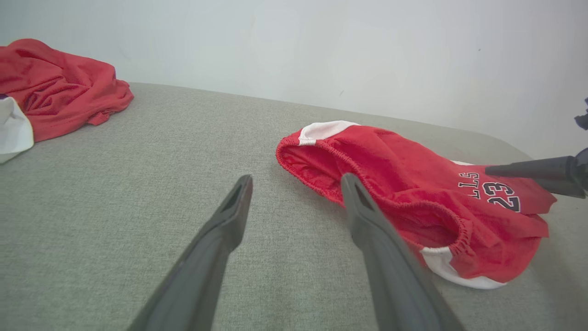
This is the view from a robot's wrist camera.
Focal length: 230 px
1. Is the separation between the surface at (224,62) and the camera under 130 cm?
Yes
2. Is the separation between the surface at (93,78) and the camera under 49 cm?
Yes
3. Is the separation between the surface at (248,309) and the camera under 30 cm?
Yes
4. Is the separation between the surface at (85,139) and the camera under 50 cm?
Yes
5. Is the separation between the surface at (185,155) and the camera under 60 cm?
Yes
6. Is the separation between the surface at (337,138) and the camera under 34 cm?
Yes
